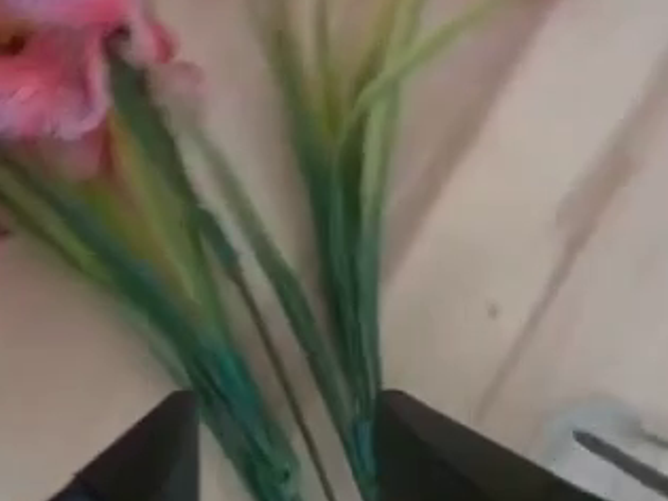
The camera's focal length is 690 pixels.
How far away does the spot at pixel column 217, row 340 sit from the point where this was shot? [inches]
5.9
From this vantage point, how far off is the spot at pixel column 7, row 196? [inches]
4.8
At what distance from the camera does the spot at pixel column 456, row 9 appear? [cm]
18.7
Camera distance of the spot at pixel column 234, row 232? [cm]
15.8
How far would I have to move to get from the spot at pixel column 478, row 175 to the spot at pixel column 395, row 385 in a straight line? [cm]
6.0
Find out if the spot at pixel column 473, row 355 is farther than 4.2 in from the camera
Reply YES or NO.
YES
